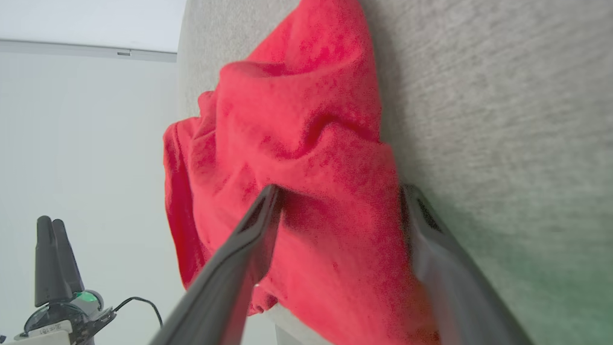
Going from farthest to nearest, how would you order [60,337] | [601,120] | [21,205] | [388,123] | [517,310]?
[21,205]
[60,337]
[388,123]
[517,310]
[601,120]

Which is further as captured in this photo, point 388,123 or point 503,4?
point 388,123

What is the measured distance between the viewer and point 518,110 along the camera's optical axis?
0.069 meters

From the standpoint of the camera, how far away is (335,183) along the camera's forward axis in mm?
98

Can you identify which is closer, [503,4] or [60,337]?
[503,4]

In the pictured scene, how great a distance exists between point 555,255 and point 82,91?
41.52 inches

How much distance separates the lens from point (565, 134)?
0.062 meters

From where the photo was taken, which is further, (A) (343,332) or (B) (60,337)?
(B) (60,337)

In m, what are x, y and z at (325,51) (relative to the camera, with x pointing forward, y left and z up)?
(0.107, -0.007, 0.044)

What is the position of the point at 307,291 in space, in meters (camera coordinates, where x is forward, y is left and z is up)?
(0.128, 0.000, -0.052)

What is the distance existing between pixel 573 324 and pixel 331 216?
75 millimetres

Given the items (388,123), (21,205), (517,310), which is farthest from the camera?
(21,205)

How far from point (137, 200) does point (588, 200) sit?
38.37 inches

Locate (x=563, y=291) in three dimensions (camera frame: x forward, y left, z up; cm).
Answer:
(6.7, -6.6, -3.1)

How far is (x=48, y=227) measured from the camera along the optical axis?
0.316 m

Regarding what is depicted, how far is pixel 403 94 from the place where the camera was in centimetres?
9.8

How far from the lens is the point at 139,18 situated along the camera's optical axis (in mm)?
812

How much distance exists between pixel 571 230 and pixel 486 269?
0.027 meters

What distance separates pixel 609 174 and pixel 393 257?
60mm

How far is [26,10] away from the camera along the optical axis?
2.407 feet

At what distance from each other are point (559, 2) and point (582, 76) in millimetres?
17

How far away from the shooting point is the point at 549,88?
63 mm

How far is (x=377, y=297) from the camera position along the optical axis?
97 millimetres
